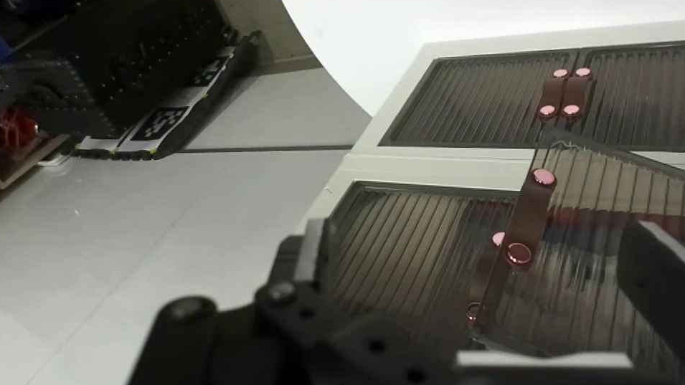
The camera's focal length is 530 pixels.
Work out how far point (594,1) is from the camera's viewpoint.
~638 millimeters
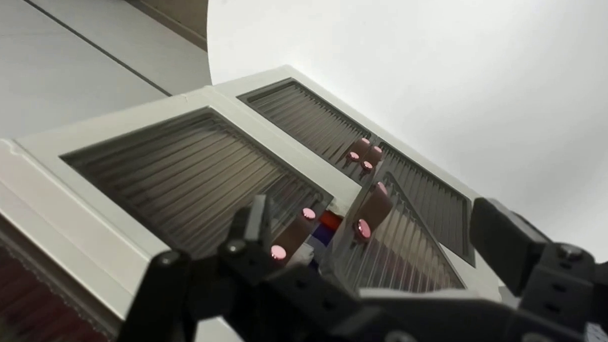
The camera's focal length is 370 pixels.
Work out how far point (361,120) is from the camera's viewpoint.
~691 millimeters
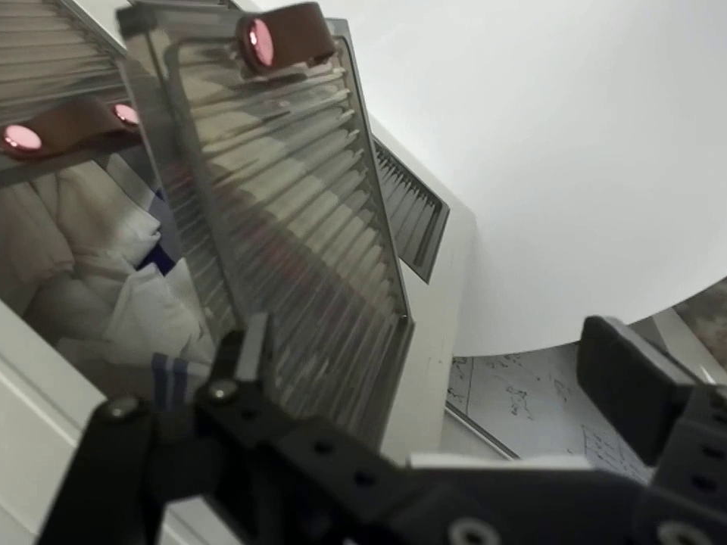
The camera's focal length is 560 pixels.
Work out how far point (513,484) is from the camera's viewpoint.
~96 millimeters
